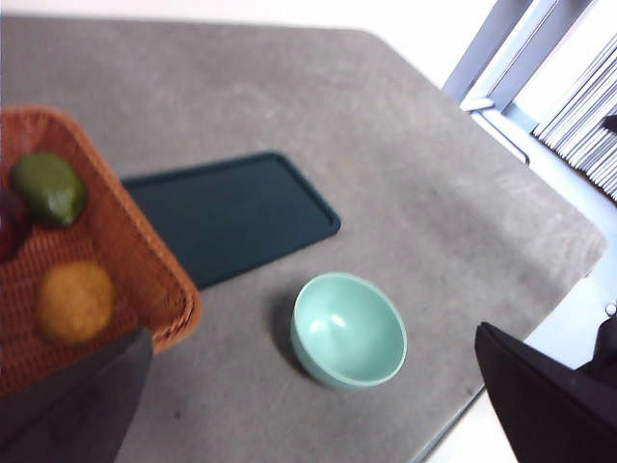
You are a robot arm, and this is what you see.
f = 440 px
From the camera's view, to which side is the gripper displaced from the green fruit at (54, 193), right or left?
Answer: Right.
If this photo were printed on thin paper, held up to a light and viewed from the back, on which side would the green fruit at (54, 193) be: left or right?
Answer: Right.
